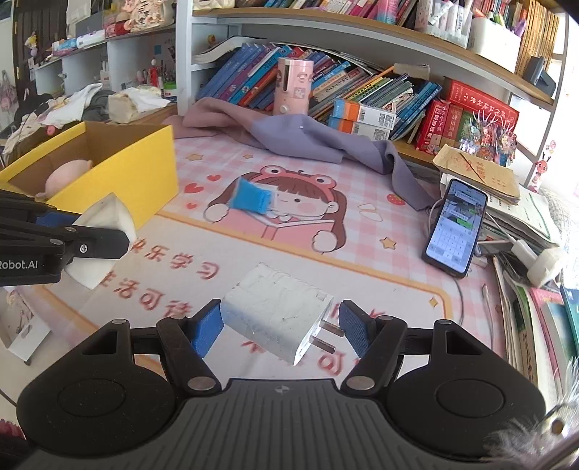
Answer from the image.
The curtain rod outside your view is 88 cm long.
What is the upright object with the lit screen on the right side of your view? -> It is a smartphone.
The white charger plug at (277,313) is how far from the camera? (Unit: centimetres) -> That's 12.4 cm.
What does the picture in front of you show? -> A cluttered desk with a pink cartoon mat, a smartphone, a yellow box and rows of books, seen past the black gripper holding a white plug-like object with metal prongs.
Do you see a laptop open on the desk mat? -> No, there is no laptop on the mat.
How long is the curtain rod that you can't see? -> 88 cm
